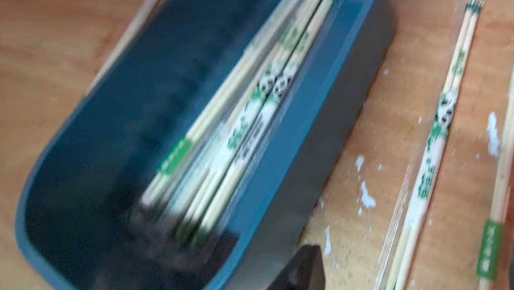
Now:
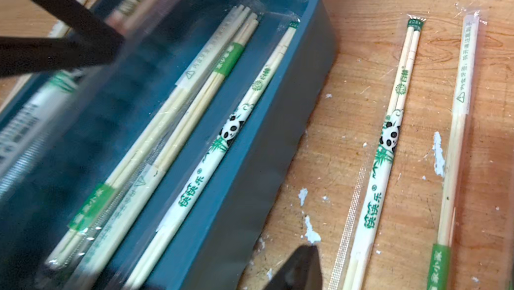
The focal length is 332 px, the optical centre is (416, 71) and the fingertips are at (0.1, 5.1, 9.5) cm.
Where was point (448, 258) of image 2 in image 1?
[501, 234]
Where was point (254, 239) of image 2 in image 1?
[315, 198]
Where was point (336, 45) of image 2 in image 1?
[394, 25]
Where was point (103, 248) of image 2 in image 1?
[186, 193]
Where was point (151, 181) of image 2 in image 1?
[225, 137]
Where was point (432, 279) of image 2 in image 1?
[485, 252]
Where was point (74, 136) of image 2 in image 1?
[161, 93]
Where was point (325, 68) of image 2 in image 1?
[383, 46]
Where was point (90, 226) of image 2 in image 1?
[175, 173]
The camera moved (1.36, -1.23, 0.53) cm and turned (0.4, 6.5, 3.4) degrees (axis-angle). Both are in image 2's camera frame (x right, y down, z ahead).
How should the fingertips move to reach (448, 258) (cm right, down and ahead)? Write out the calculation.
In image 1: (501, 234)
Lens distortion: small
Corrected for the turn = (501, 234) rotated by (-0.4, -6.5, -3.4) degrees = (471, 229)
Shift in y = 229 − 258 = -29 px
Pixels from centre = 229 − 71 = 158 px
Depth = (focal length × move down − pixels from centre × move ahead) ÷ shift = (332 × (-1.23) − 158 × 0.53) ÷ (-29) = (-408.36 − 83.74) ÷ (-29) = -492.1 ÷ (-29) = 17.0 cm
Right of the camera ≈ 1.6 cm
Down from the camera ≈ 8.9 cm
Offset = (right, down, depth) − fingertips = (1.6, 8.9, 17.0) − (0.1, 5.1, 9.5) = (1.5, 3.8, 7.5) cm
If I closed now, would that point be between the fingertips? no
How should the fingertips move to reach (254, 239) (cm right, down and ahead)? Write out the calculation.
In image 1: (315, 198)
Lens distortion: small
Corrected for the turn = (315, 198) rotated by (-0.4, -6.5, -3.4) degrees = (280, 213)
Shift in x = 280 − 254 = 26 px
Pixels from centre = 280 − 416 = -136 px
Depth = (focal length × move right − pixels from centre × move ahead) ÷ shift = (332 × 1.36 − (-136) × 0.53) ÷ 26 = (451.52 − (-72.08)) ÷ 26 = 523.6 ÷ 26 = 20.1 cm
Right of the camera ≈ -9.9 cm
Down from the camera ≈ 9.5 cm
Offset = (right, down, depth) − fingertips = (-9.9, 9.5, 20.1) − (0.1, 5.1, 9.5) = (-10.0, 4.4, 10.6) cm
If I closed now, would that point be between the fingertips? no
